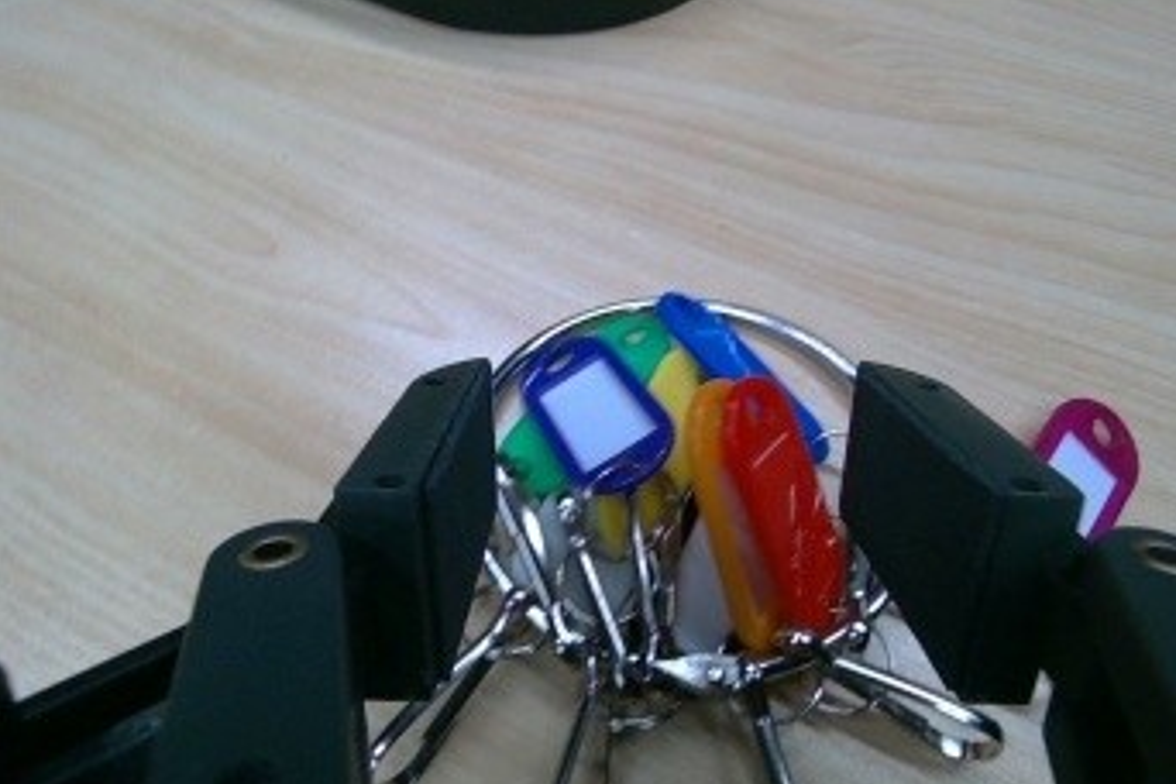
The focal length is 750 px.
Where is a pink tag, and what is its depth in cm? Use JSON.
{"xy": [1091, 462], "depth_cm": 14.8}
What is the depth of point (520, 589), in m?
0.125
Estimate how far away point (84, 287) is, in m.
0.169
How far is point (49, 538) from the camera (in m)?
0.138
